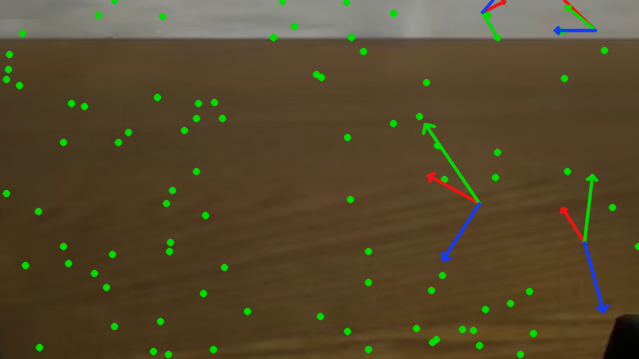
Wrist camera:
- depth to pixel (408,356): 13.0 inches.
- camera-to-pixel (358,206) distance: 16.8 inches.
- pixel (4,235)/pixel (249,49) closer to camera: Pixel (4,235).
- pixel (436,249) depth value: 15.8 inches.
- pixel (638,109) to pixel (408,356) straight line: 15.5 inches.
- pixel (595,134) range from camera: 21.4 inches.
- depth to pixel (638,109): 23.3 inches.
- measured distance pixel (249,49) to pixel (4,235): 12.6 inches.
